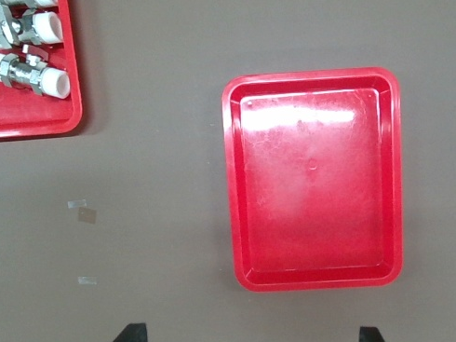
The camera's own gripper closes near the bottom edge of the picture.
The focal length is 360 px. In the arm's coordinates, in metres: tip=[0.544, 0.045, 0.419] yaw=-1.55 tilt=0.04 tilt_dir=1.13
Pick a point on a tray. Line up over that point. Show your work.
Tray: pixel (312, 138)
Where the gripper would land: (280, 214)
Error right in the image ≈ 0.051 m
Error up in the image ≈ 0.119 m
Image right, in the arm's axes = (cos(yaw), sin(yaw)) = (cos(-1.55), sin(-1.55)) = (0.021, -1.000)
Image up, in the arm's axes = (-sin(yaw), cos(yaw)) = (1.000, 0.021)
Move = error right · image right + error up · image up = 0.051 · (0.021, -1.000) + 0.119 · (1.000, 0.021) = (0.120, -0.049) m
Goal = tip + move = (0.544, 0.045) + (0.120, -0.049) = (0.664, -0.004) m
Distance to move = √(0.120² + (-0.049)²) = 0.130 m
Already lined up (within 0.02 m)? 0.130 ≥ 0.02, so no
